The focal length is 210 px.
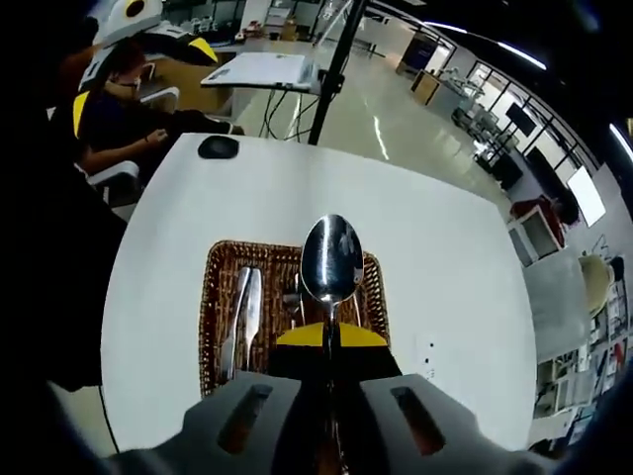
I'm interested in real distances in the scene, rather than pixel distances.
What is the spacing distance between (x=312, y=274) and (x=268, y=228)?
0.24 m

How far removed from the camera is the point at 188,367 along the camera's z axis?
0.657ft

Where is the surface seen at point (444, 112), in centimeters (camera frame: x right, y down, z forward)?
(273.3, -277.6, 371.5)

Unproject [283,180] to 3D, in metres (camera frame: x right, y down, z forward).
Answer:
(-0.092, -0.107, 0.425)

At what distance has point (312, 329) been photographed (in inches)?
3.99

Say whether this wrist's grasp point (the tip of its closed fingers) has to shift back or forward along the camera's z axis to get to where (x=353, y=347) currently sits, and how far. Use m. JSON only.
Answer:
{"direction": "back", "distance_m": 0.044}

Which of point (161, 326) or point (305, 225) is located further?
point (305, 225)

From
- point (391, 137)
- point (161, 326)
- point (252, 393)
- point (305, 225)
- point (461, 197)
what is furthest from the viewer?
point (391, 137)

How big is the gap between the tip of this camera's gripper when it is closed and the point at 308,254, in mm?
50

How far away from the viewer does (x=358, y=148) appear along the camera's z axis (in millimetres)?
1995

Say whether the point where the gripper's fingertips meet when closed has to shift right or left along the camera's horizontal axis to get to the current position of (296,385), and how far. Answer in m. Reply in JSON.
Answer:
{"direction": "left", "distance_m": 0.021}

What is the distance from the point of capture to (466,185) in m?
2.40

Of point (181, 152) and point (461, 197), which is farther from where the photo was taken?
point (461, 197)

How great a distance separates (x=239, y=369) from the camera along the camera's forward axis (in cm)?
22.3

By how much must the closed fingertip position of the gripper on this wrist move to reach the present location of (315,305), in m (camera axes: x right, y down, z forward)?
(-0.030, 0.056, 0.174)

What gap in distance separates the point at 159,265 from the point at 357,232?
37.3 centimetres

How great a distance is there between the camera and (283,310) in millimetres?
286

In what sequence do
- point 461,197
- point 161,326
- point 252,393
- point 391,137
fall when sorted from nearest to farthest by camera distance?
point 252,393, point 161,326, point 461,197, point 391,137

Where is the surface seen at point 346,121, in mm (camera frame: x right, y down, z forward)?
(234, -1324, 2253)

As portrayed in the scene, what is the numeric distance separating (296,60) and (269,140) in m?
0.31

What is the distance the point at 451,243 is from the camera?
0.48 meters

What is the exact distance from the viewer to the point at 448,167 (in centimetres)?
246.5

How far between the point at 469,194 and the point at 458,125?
16.602 ft

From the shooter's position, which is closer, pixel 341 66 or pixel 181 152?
pixel 181 152

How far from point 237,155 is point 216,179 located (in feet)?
0.28

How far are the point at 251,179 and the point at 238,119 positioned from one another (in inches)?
72.19

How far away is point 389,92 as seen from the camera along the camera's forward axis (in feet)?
11.54
